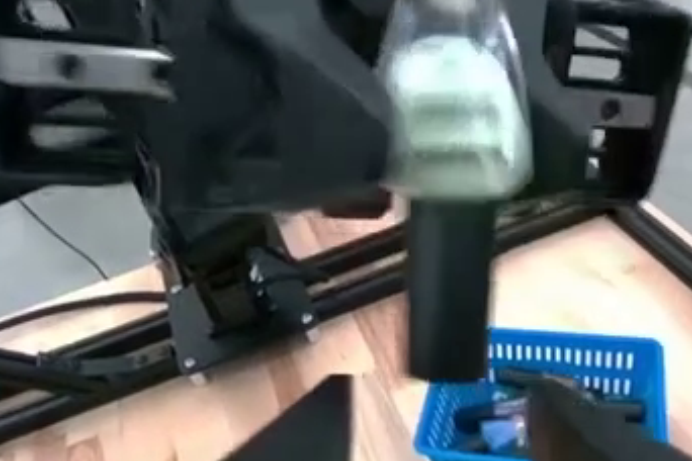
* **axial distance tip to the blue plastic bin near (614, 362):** 321mm
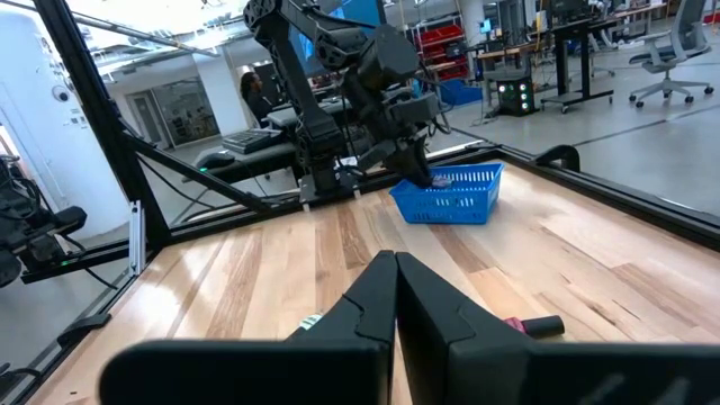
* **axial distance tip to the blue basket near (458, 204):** 389mm
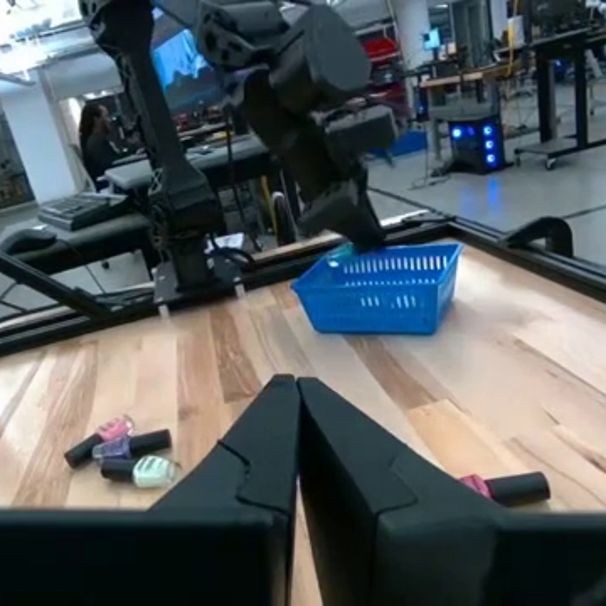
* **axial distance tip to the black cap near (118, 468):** 246mm
